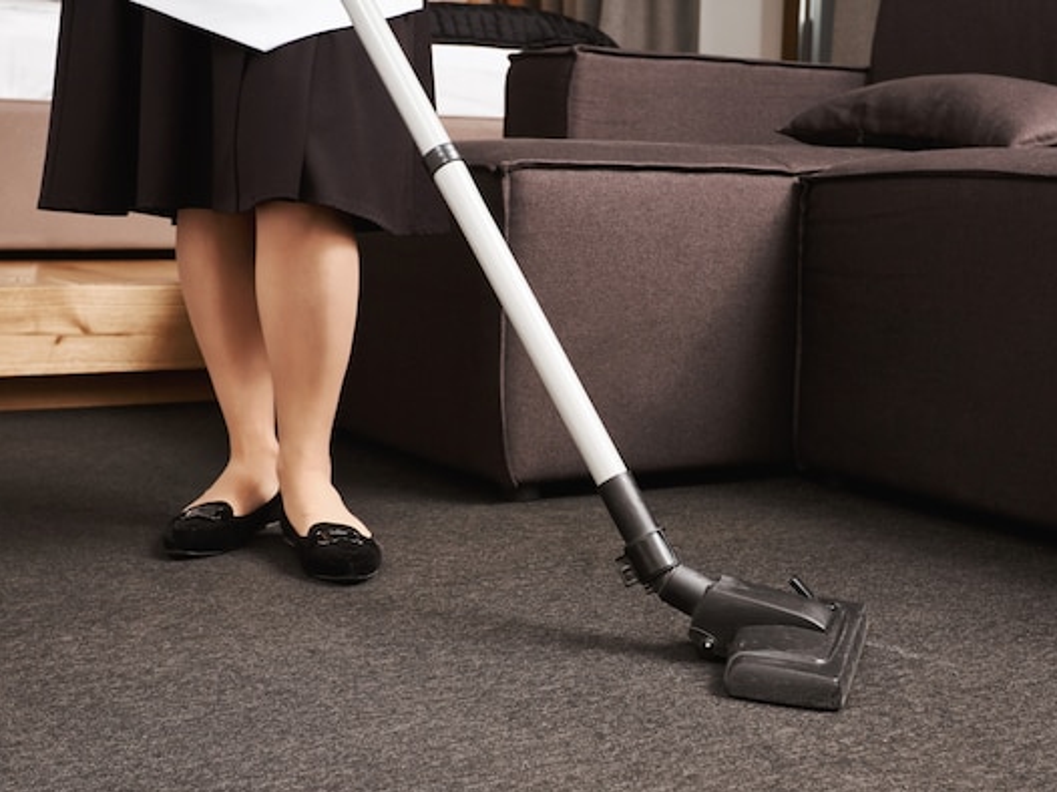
The distance from the camera to the sofa armrest at (x=662, y=95) is 4.48 m.
The distance from the camera to the point at (x=577, y=187) is 3.67 m.
The distance from the camera to the point at (x=883, y=252) is 3.67 m.
The distance from the camera to the black flat shoe at (x=216, y=529) is 3.32 m.
The distance from the camera to the vacuum head brush at (x=780, y=642) is 2.76 m.
The distance from the camera to the point at (x=929, y=204) is 3.57 m.
